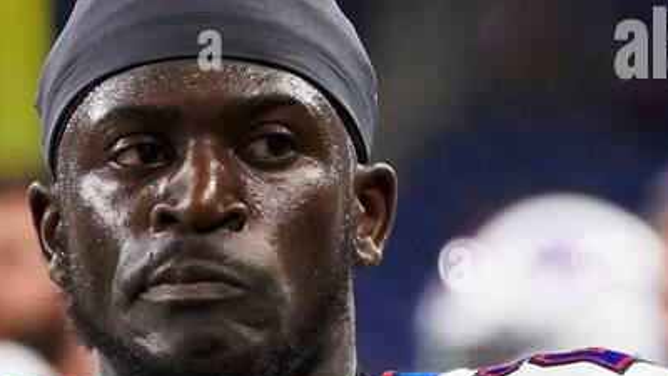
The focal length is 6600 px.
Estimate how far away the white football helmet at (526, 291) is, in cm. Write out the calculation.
Edge pixels: (415, 314), (665, 316)
True span ≈ 34.1 cm
Span in pixels = sqrt((665 - 415)^2 + (316 - 314)^2) = 250 px
Distance = focal length * true span / span in pixels = 6600 * 34.1 / 250 = 900.2 cm
